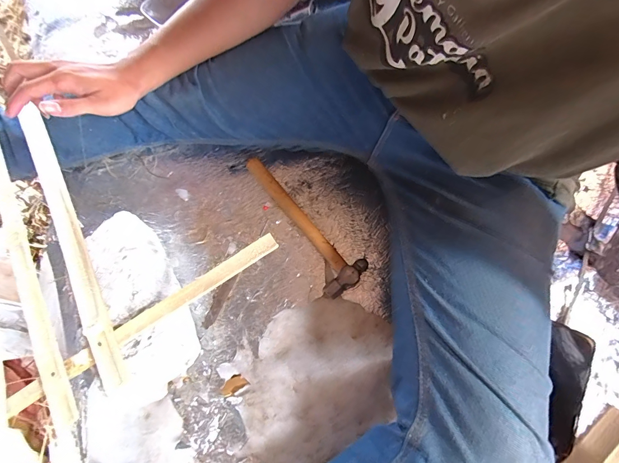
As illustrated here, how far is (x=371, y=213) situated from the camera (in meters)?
0.523

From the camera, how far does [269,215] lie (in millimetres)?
535

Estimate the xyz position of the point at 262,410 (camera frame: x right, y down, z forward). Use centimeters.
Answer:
(-6.4, 24.5, 43.5)

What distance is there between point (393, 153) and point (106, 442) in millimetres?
554

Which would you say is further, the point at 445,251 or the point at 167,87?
the point at 167,87

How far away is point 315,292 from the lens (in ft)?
1.614

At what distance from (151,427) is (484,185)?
1.743 ft

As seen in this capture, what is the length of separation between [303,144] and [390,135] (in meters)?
0.138

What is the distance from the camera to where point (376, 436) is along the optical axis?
0.367m

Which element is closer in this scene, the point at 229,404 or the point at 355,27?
the point at 355,27

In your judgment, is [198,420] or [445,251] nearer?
[445,251]

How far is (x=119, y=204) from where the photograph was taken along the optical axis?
56.0 cm

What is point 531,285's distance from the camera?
336 millimetres

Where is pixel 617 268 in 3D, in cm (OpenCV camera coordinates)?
(44.5, 5.3, 46.1)

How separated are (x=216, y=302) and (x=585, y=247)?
54.7cm

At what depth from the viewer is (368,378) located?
43.5 cm

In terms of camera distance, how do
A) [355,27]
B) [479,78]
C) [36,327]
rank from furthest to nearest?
[36,327], [355,27], [479,78]

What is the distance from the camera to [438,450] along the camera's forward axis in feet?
0.977

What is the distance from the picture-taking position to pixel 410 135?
1.303ft

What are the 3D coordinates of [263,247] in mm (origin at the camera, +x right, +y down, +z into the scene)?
(-60, 20, 411)

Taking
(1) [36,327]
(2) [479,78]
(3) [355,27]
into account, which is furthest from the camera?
(1) [36,327]

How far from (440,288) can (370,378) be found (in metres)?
0.173

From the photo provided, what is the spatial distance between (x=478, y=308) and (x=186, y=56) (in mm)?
479
